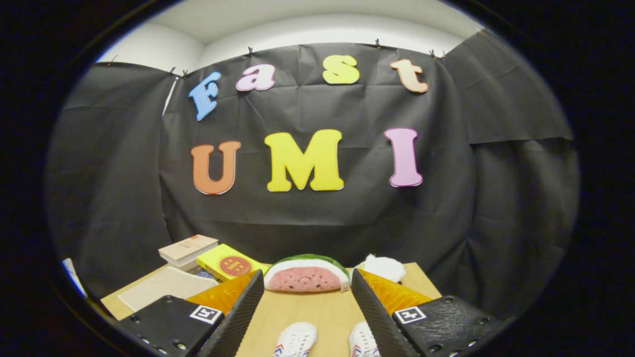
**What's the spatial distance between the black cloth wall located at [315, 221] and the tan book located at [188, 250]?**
around 59.9 cm

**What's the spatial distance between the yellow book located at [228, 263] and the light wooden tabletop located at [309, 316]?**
around 37.7 cm

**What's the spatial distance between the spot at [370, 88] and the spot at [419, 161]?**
around 50.2 cm

